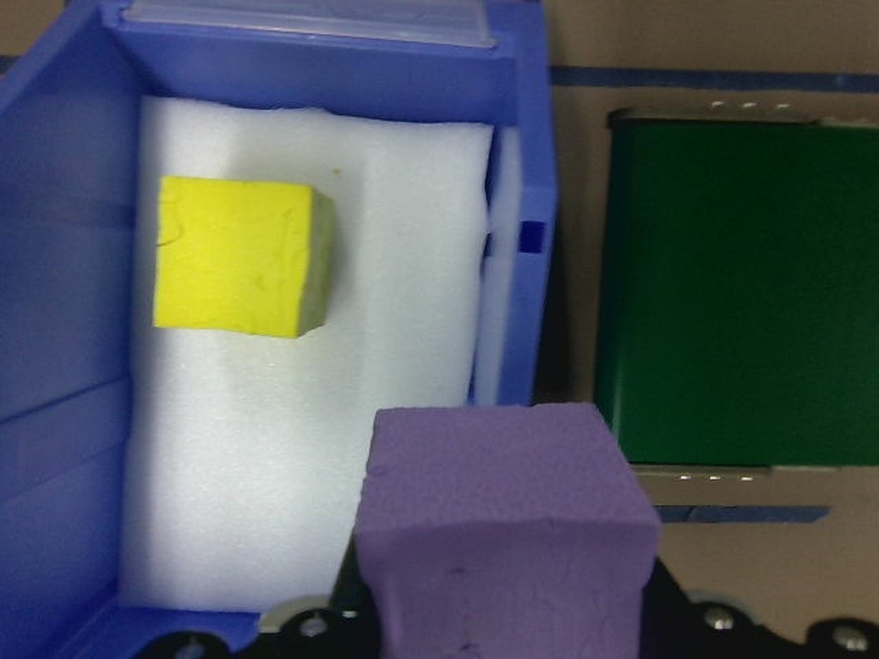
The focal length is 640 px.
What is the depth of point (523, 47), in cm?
26.1
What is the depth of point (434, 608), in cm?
12.3
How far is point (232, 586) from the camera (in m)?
0.33
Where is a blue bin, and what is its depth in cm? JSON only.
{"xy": [55, 275], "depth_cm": 25.9}
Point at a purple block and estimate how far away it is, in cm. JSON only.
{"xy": [503, 527], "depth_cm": 11.8}
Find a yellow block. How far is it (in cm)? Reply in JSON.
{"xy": [241, 257], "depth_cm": 25.3}
